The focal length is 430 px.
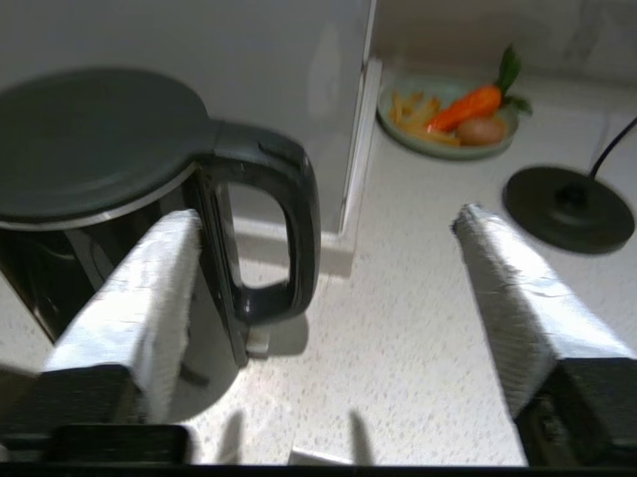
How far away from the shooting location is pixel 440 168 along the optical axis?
57.5 centimetres

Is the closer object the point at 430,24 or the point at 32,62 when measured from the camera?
the point at 32,62

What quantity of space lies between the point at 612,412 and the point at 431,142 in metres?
0.535

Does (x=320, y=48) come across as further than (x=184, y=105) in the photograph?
Yes

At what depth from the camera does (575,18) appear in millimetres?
626

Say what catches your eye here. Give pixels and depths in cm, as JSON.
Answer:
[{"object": "kettle", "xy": [62, 146], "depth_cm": 19.0}]

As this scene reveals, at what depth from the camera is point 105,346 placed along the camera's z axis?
0.262 feet

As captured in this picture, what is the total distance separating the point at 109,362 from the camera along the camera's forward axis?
0.077 m

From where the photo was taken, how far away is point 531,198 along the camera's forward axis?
0.523 metres

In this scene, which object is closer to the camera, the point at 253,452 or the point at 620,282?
the point at 253,452

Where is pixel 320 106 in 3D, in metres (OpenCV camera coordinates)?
(0.000, -0.097, 0.320)

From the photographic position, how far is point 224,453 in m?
0.317

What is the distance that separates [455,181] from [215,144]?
1.383 ft

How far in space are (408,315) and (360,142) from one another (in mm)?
214

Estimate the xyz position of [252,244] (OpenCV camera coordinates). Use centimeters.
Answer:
(-6.7, 0.7, 42.7)

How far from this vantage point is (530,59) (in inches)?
26.51

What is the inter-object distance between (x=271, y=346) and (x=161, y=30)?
0.264m

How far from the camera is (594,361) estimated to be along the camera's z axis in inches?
3.27
